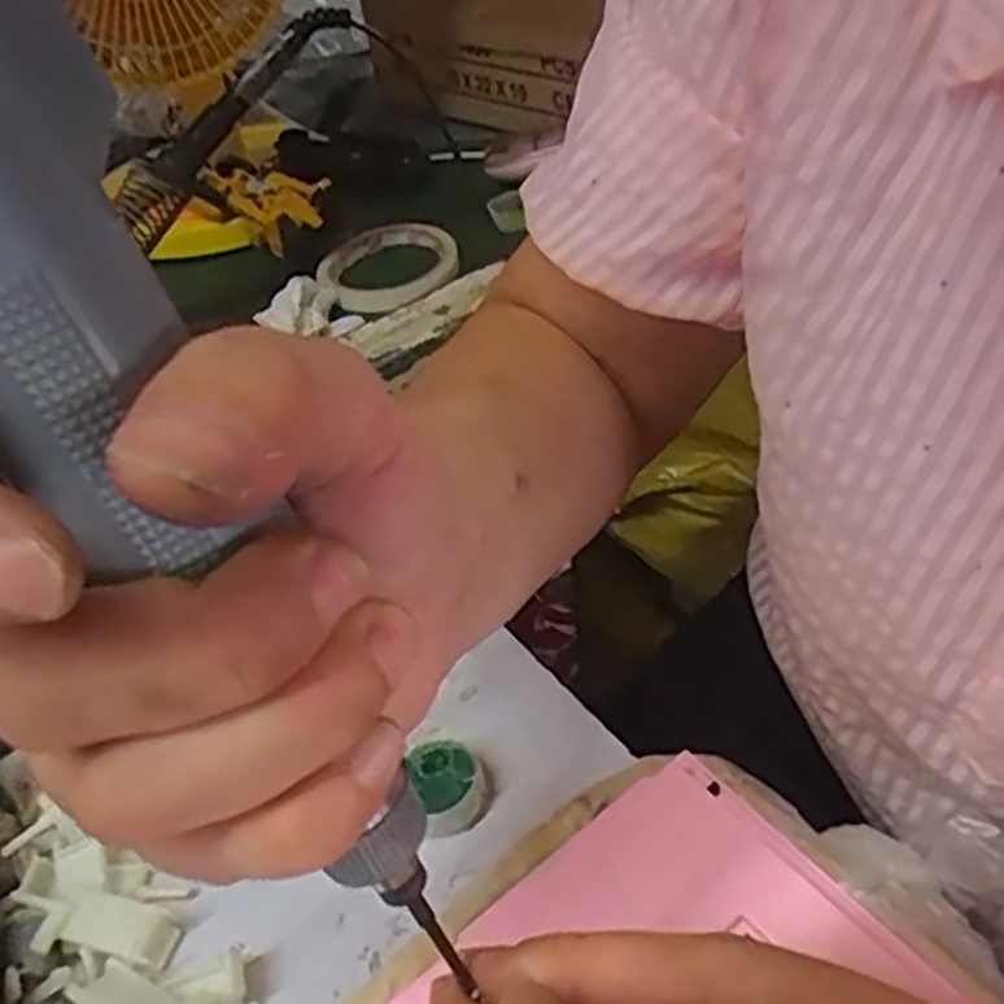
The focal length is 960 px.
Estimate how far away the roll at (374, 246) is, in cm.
65.0
